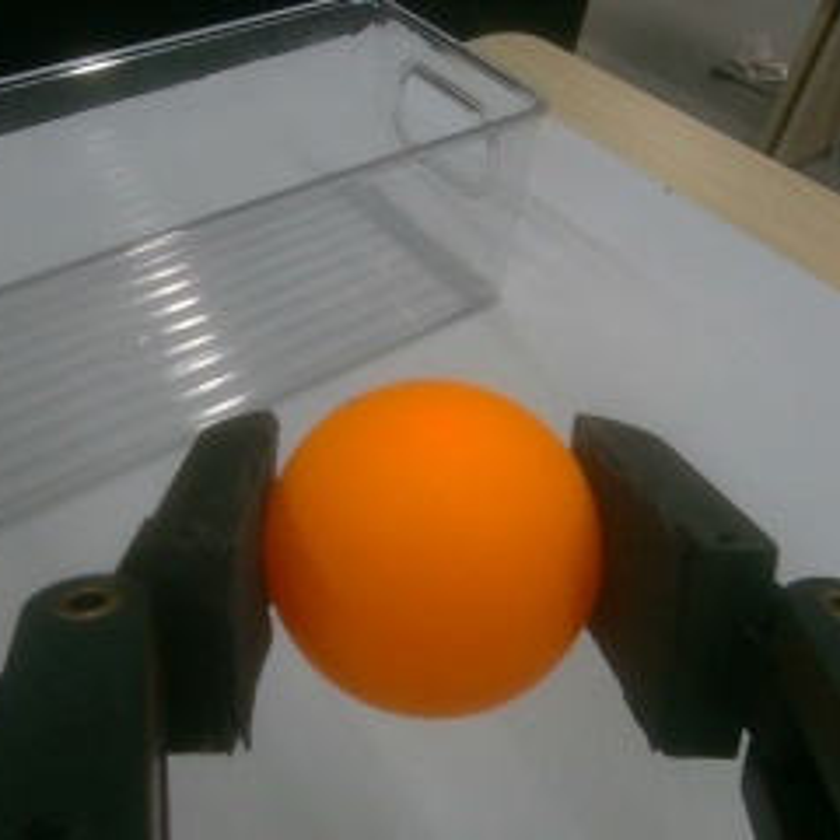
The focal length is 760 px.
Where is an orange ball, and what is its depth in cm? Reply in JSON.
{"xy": [432, 526], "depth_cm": 6.7}
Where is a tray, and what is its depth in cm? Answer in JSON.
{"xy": [78, 190], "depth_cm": 25.8}
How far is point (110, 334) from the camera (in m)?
0.190
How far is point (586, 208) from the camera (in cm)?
31.4
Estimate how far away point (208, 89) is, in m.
0.259
